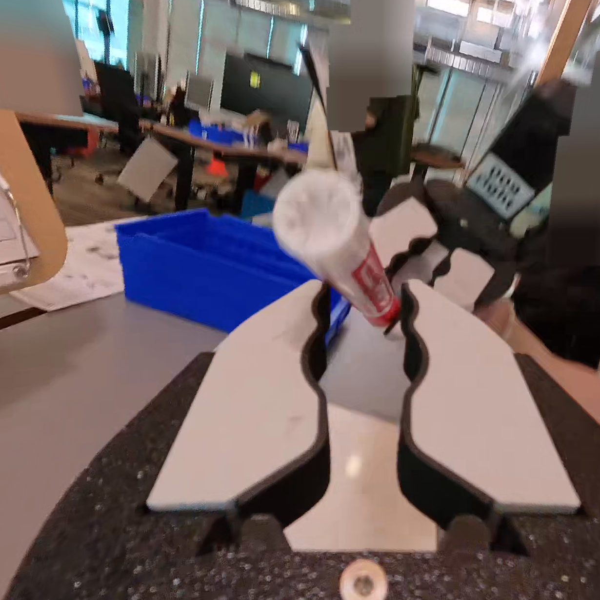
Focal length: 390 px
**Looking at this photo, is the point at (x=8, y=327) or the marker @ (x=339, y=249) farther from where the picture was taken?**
the point at (x=8, y=327)

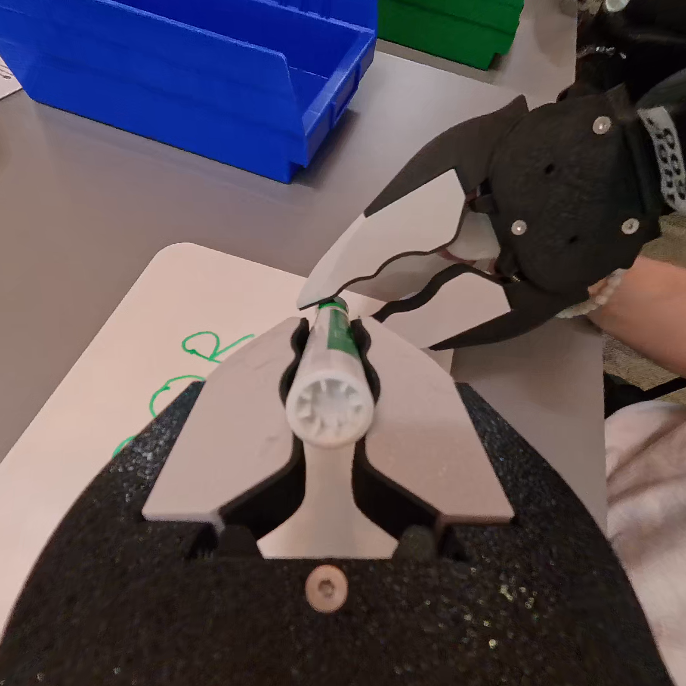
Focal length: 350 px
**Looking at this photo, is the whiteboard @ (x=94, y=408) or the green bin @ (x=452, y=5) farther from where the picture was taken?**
the green bin

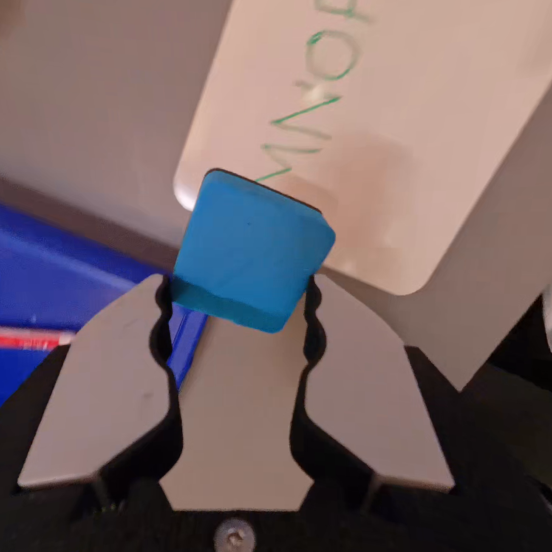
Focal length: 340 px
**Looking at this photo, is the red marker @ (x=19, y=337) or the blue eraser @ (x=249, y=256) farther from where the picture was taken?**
the red marker

